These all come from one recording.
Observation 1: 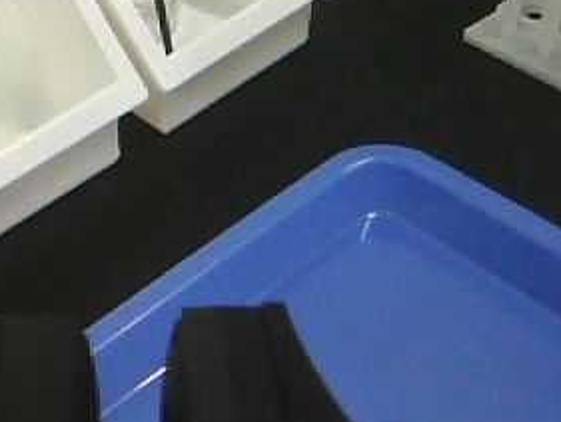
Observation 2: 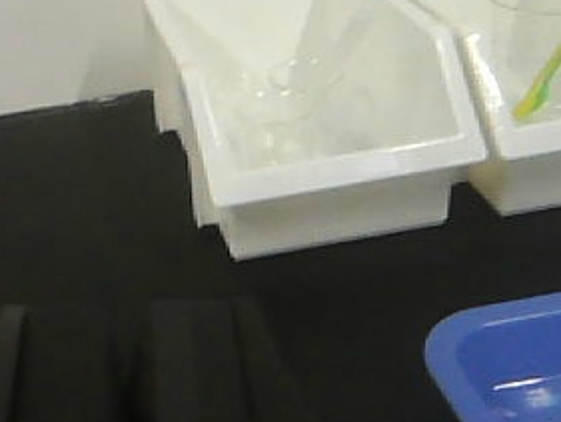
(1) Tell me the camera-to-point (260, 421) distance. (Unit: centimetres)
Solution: Approximately 9.4cm.
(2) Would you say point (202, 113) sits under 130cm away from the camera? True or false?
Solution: true
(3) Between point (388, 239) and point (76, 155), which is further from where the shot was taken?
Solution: Point (76, 155).
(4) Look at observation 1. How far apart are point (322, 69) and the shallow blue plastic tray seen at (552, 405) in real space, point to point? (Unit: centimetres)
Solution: approx 26.5cm
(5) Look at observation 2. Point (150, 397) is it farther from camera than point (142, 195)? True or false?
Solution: false
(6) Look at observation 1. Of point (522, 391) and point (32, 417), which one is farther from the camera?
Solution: Point (522, 391), I'd say.
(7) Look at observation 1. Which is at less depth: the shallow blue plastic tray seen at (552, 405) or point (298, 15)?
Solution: The shallow blue plastic tray seen at (552, 405) is closer.
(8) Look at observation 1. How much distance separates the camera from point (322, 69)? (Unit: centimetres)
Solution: 64.3cm from the camera.
